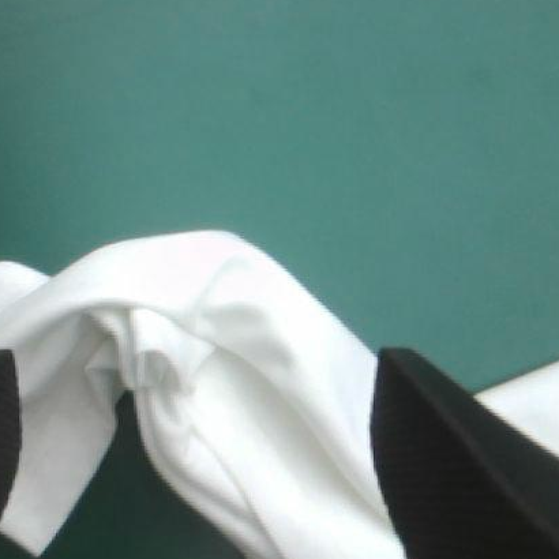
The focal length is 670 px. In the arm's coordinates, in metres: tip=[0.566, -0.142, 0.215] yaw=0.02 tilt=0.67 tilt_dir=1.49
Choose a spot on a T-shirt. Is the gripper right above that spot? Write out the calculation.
T-shirt: at (214, 295)
Where the gripper would land: (176, 411)
Error right in the image ≈ 0.013 m
Error up in the image ≈ 0.037 m
Image right, in the arm's axes = (cos(yaw), sin(yaw)) = (cos(0.02), sin(0.02)) = (1.000, 0.020)
Image up, in the arm's axes = (-sin(yaw), cos(yaw)) = (-0.020, 1.000)
Move = error right × image right + error up × image up = 0.013 × (1.000, 0.020) + 0.037 × (-0.020, 1.000) = (0.012, 0.037) m
Target = tip + move = (0.566, -0.142) + (0.012, 0.037) = (0.578, -0.105) m
Length of the move = √(0.012² + 0.037²) = 0.039 m
Lined up (within 0.02 m)? 0.039 ≥ 0.02, so no
